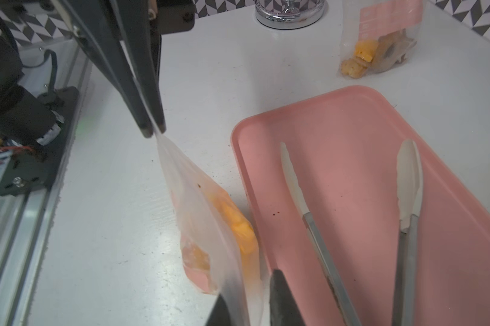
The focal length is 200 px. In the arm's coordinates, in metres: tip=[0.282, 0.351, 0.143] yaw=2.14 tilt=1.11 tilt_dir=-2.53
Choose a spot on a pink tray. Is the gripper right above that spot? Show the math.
Pink tray: at (342, 131)
Going straight down, the gripper lands at: (254, 308)
Error right in the image ≈ 0.140 m
Error up in the image ≈ 0.208 m
Image right, in the arm's axes = (cos(yaw), sin(yaw)) = (cos(2.14), sin(2.14)) = (-0.539, 0.842)
Image up, in the arm's axes = (-sin(yaw), cos(yaw)) = (-0.842, -0.539)
Move = error right × image right + error up × image up = 0.140 × (-0.539, 0.842) + 0.208 × (-0.842, -0.539) = (-0.251, 0.006) m
Target = tip + move = (0.282, 0.351) + (-0.251, 0.006) = (0.031, 0.357) m
Distance to move = √((-0.251)² + 0.006²) = 0.251 m
Lined up (within 0.02 m)? 0.251 ≥ 0.02, so no
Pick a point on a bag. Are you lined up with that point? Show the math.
Bag: at (383, 5)
Going straight down, the gripper lands at: (254, 308)
Error right in the image ≈ 0.189 m
Error up in the image ≈ 0.315 m
Image right, in the arm's axes = (cos(yaw), sin(yaw)) = (cos(2.14), sin(2.14)) = (-0.539, 0.842)
Image up, in the arm's axes = (-sin(yaw), cos(yaw)) = (-0.842, -0.539)
Move = error right × image right + error up × image up = 0.189 × (-0.539, 0.842) + 0.315 × (-0.842, -0.539) = (-0.367, -0.011) m
Target = tip + move = (0.282, 0.351) + (-0.367, -0.011) = (-0.085, 0.340) m
Distance to move = √((-0.367)² + (-0.011)²) = 0.367 m
Lined up (within 0.02 m)? 0.367 ≥ 0.02, so no
